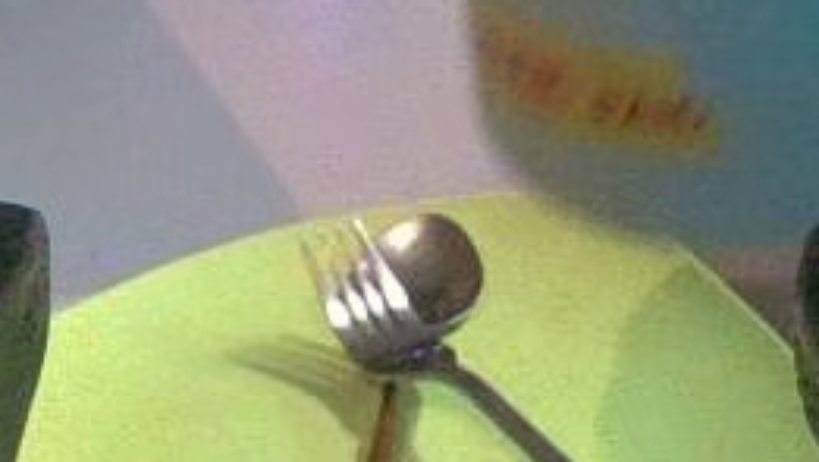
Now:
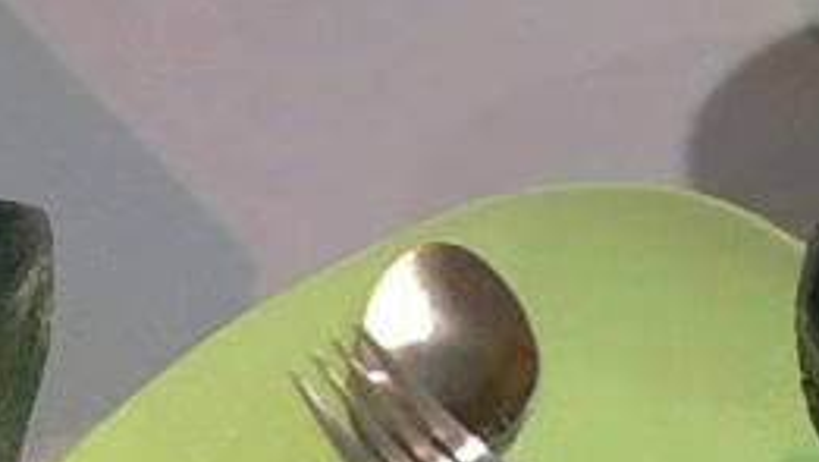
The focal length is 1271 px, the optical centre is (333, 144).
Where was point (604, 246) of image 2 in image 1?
[549, 237]
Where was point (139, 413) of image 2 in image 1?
[191, 264]
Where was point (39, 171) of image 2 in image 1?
[162, 136]
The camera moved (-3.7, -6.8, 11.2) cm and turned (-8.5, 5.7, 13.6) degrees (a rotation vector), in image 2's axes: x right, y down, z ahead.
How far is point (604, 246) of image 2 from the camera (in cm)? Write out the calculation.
In image 1: (549, 237)
Lens distortion: small
With the camera's turn undone = (549, 237) rotated by (8.5, -5.7, -13.6) degrees = (415, 12)
Shift in y = 12 - 246 = -234 px
Pixels from centre = 12 - 144 = -132 px
Depth = (focal length * move down - pixels from centre * move ahead) / shift = (1271 * (-6.8) - (-132) * 11.2) / (-234) = (-8642.8 - (-1478.4)) / (-234) = -7164.4 / (-234) = 30.6 cm
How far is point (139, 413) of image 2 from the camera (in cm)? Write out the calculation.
In image 1: (191, 264)
Lens distortion: small
With the camera's turn undone = (191, 264) rotated by (8.5, -5.7, -13.6) degrees = (73, 122)
Shift in y = 122 - 413 = -291 px
Pixels from centre = 122 - 144 = -22 px
Depth = (focal length * move down - pixels from centre * move ahead) / shift = (1271 * (-6.8) - (-22) * 11.2) / (-291) = (-8642.8 - (-246.4)) / (-291) = -8396.4 / (-291) = 28.9 cm
